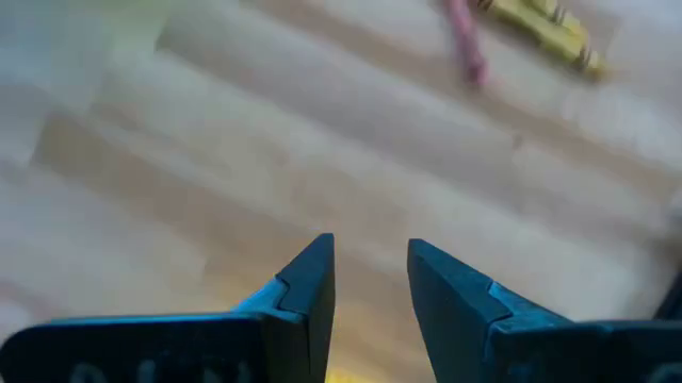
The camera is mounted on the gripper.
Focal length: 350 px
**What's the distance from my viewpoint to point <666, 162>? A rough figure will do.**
From the look of it, point <666, 162> is 20 cm from the camera.

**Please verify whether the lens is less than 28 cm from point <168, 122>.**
yes

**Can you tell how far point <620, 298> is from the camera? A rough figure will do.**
Point <620, 298> sits 21 cm from the camera.

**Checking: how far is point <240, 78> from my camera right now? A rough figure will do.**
The estimated depth of point <240, 78> from the camera is 20 cm.

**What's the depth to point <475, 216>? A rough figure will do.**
In camera coordinates, point <475, 216> has a depth of 20 cm.

